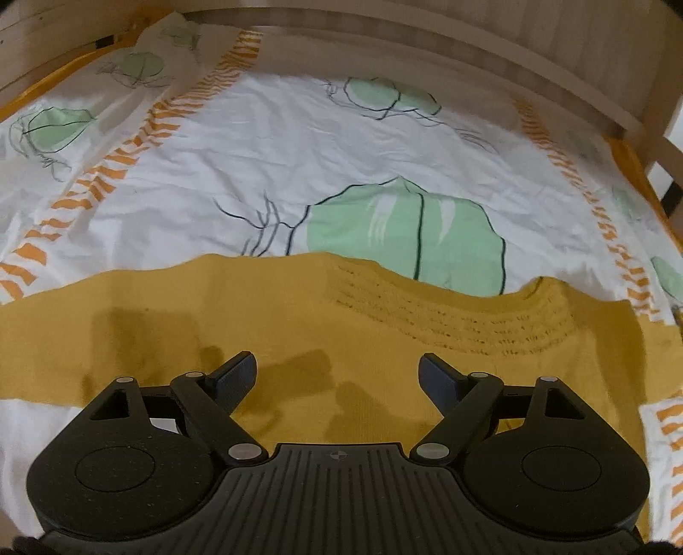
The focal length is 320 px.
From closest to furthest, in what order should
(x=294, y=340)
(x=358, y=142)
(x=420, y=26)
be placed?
(x=294, y=340)
(x=358, y=142)
(x=420, y=26)

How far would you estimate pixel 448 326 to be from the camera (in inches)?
9.76

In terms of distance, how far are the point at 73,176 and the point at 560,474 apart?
0.53 metres

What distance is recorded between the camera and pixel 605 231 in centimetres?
39.2

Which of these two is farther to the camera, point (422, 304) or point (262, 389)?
point (422, 304)

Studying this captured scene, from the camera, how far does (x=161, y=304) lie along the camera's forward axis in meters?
0.21

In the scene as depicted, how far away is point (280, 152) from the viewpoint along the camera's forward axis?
38.6cm

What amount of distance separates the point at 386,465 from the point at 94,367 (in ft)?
0.71

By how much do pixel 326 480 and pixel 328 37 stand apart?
99.6cm

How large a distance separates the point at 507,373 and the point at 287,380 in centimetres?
16.9

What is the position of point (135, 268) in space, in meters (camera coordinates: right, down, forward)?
(-0.175, -0.016, 0.235)

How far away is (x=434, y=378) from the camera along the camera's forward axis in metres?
0.12

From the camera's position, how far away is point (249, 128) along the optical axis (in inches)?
16.33

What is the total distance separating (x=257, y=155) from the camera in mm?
375

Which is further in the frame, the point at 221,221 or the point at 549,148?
the point at 549,148

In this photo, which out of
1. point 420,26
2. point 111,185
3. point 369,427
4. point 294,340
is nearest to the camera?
point 369,427

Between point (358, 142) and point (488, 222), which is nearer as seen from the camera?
point (488, 222)

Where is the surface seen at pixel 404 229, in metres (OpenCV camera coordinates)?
(0.069, -0.059, 0.318)

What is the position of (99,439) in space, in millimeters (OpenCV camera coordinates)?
(-57, 36, 54)

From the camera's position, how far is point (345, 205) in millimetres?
318

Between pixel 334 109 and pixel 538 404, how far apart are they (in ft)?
1.84

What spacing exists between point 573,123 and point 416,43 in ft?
1.81

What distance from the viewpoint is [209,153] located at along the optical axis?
0.36 m
